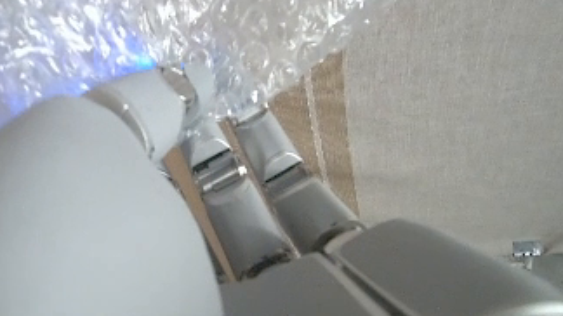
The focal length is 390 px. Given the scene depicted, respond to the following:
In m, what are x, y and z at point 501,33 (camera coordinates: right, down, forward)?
(0.282, -0.152, 0.653)

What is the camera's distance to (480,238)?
103.3cm

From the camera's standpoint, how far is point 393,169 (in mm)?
836

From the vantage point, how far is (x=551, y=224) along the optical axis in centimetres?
100.3

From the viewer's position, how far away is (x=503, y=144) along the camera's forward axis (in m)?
0.816

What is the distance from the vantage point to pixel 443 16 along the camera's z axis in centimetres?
62.1

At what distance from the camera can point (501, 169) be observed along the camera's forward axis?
861 mm

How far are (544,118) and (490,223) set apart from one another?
0.927ft

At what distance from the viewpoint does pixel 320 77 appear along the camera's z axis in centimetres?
66.7

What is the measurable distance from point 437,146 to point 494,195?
20.0 centimetres

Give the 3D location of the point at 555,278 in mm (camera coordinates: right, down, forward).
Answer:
(588, 260, 1074)

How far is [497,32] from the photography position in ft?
2.134

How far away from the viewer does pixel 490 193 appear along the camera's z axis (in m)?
0.914

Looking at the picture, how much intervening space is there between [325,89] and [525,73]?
10.90 inches

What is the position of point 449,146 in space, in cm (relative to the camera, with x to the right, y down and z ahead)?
(27.9, -1.4, 80.7)
